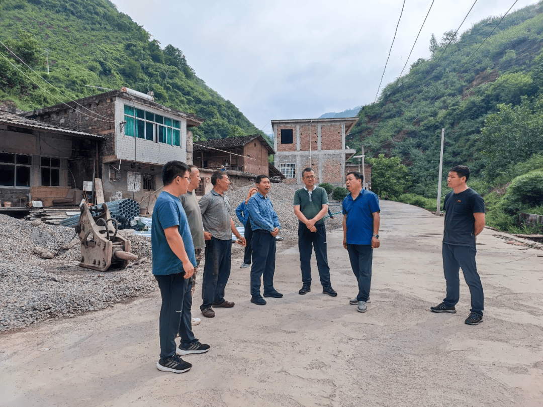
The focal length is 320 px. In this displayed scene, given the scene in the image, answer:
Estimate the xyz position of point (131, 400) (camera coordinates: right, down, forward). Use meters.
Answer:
(-0.97, 1.37, 2.20)

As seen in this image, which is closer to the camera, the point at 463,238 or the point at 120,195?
the point at 463,238

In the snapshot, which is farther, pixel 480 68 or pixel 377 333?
pixel 480 68

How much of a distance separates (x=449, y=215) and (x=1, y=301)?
5.83m

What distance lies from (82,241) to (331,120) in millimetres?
26824

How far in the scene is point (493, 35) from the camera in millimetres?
63750

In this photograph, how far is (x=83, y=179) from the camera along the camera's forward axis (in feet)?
51.2

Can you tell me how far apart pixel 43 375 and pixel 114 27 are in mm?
65531

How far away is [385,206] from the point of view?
100ft

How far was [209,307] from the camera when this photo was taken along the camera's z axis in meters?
3.95

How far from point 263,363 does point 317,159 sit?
29.1 m

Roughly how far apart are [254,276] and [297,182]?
90.3 feet

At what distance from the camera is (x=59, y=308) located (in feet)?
13.5

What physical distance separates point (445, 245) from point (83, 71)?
4298 centimetres

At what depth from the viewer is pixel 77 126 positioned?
53.2 ft

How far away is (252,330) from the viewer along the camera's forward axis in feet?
11.3

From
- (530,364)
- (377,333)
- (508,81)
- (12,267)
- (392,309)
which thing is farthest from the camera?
(508,81)

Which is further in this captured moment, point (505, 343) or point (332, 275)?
point (332, 275)

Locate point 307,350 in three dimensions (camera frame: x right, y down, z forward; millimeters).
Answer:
(333, 1368, 2941)

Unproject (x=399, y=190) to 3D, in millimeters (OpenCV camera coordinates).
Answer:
(17922, -1866, 44438)

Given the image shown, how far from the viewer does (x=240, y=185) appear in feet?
78.5

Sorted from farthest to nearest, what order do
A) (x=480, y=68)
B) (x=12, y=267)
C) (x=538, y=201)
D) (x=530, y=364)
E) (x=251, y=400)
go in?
(x=480, y=68) → (x=538, y=201) → (x=12, y=267) → (x=530, y=364) → (x=251, y=400)

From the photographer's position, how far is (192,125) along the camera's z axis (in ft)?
66.5
